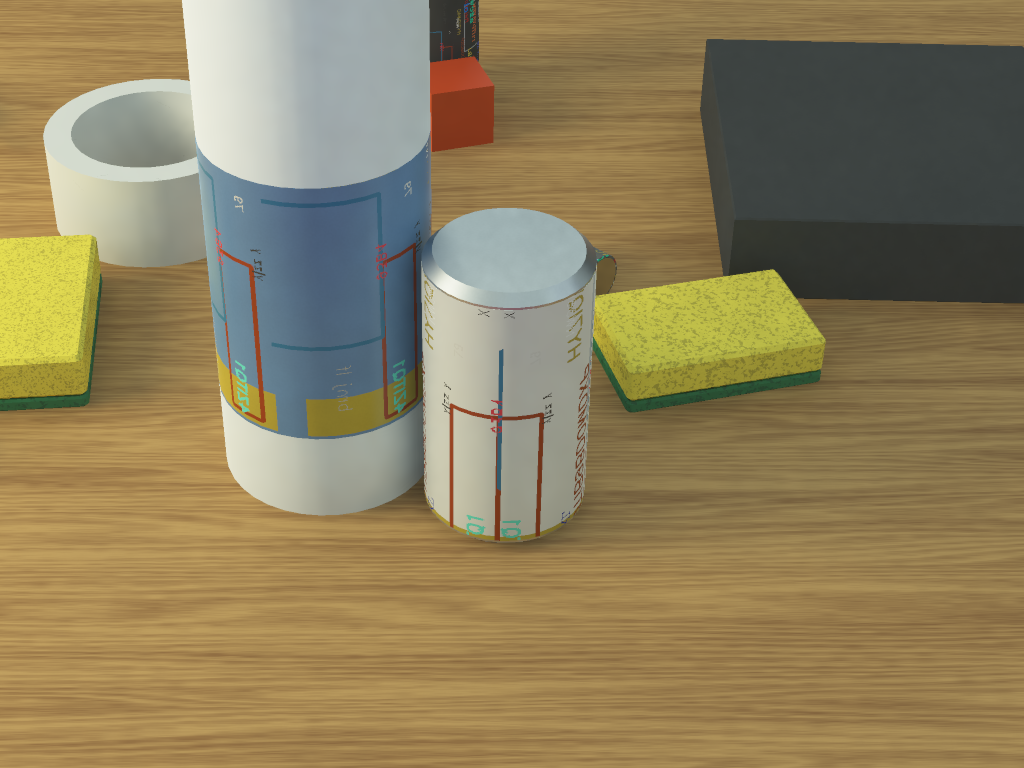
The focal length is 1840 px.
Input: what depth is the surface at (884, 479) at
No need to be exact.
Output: 77 cm
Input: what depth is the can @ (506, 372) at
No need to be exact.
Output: 68 cm
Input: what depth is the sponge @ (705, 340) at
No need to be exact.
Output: 81 cm
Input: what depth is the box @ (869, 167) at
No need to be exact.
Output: 89 cm
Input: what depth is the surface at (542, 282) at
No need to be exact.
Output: 67 cm
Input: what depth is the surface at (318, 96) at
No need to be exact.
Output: 63 cm
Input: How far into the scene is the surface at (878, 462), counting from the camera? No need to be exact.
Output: 78 cm
